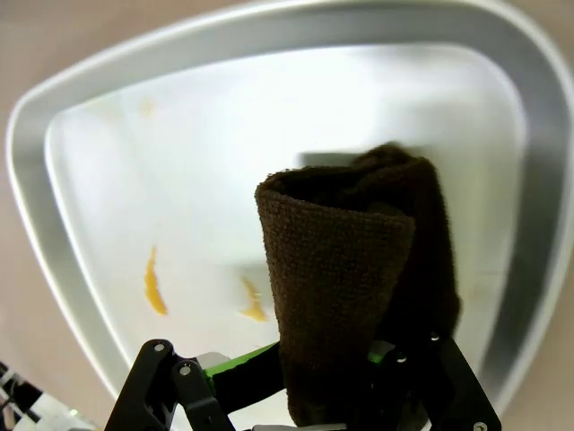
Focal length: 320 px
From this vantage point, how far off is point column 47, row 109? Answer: about 14.7 cm
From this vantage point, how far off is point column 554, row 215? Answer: about 10.1 cm
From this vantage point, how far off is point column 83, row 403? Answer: about 37.2 cm
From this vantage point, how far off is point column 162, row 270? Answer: about 18.2 cm
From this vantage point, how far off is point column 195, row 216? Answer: about 15.9 cm
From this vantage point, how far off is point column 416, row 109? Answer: about 11.2 cm
